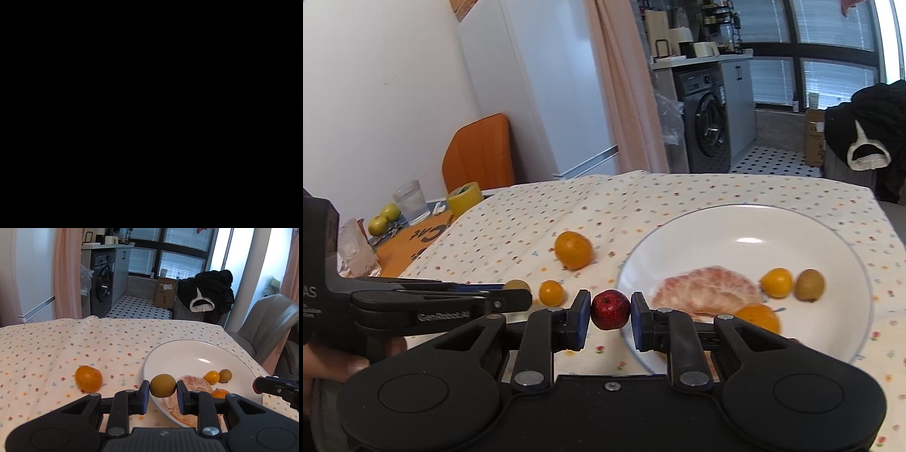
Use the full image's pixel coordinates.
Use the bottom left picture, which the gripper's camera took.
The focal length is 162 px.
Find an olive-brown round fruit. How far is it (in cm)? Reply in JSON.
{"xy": [162, 385], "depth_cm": 13.7}
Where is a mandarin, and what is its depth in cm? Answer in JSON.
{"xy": [88, 380], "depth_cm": 21.1}
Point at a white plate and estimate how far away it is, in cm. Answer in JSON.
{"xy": [187, 351], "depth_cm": 31.8}
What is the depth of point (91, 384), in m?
0.213
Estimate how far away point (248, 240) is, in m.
1.026
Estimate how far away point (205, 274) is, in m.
1.120
